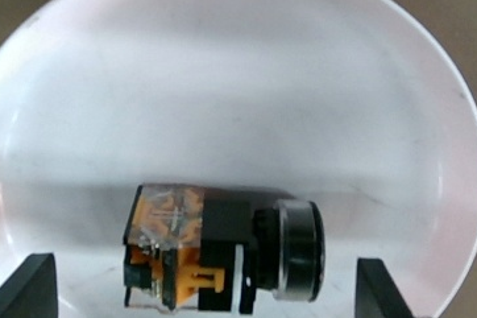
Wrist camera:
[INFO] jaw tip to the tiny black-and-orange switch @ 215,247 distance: 0.7 cm
